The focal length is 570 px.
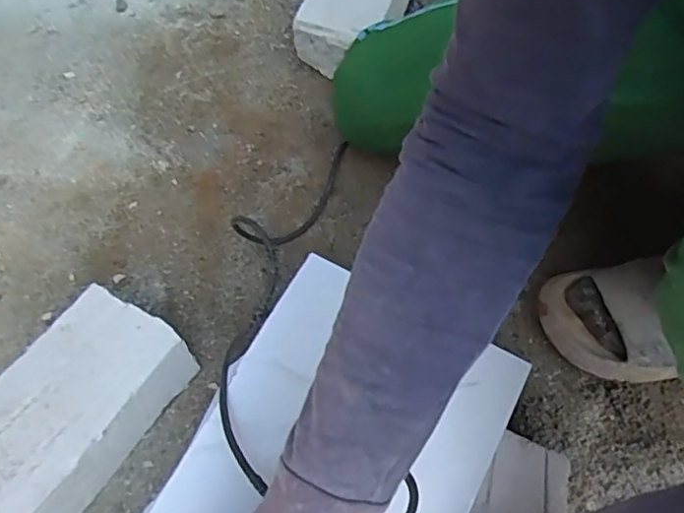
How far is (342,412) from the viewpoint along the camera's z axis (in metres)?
0.29

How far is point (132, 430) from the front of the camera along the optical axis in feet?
1.71

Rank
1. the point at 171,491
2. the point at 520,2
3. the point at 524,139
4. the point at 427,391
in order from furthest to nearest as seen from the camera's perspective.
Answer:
the point at 171,491 → the point at 427,391 → the point at 524,139 → the point at 520,2

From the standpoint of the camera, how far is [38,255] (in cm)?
65.3

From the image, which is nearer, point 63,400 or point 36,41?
point 63,400

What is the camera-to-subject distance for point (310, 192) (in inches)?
26.39

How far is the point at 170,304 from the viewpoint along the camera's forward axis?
611mm

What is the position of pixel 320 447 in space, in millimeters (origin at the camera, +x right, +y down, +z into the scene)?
(-10, 97, 291)

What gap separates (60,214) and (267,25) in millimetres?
395

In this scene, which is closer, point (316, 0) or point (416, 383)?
point (416, 383)

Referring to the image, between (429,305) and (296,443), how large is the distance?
101 millimetres

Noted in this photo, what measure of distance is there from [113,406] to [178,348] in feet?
0.22

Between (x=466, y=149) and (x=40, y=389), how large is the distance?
0.42 meters

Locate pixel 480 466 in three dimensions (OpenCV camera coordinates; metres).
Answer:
(0.111, 0.166, 0.445)

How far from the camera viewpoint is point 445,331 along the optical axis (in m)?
0.29

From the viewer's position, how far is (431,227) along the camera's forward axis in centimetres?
28.3

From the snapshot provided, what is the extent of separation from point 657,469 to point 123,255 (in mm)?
577

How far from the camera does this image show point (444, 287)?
0.28 metres

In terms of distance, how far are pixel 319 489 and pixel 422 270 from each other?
0.12 metres

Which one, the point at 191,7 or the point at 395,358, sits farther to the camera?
the point at 191,7

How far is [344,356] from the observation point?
0.30 m

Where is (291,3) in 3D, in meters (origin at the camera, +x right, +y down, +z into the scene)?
(-0.073, -0.380, 0.858)

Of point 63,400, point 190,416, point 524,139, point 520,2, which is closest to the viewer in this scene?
point 520,2
